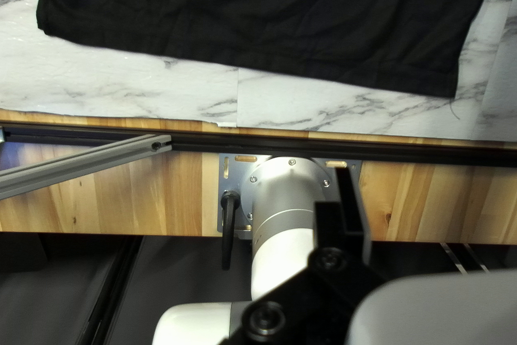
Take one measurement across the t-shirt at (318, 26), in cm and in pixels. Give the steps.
Physical span ~ 47.2 cm
Endpoints: (39, 26), (469, 26)
Span in the image = 469 - 39 = 430 px
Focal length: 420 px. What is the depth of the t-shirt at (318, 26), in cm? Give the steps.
Distance from the camera = focal length * physical span / span in the image = 420 * 47.2 / 430 = 46.1 cm
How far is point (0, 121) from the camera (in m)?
0.50
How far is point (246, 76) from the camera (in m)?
0.50
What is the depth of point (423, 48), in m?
0.49
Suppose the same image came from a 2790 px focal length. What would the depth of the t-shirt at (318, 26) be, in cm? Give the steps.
Distance from the camera = focal length * physical span / span in the image = 2790 * 47.2 / 430 = 306.3 cm
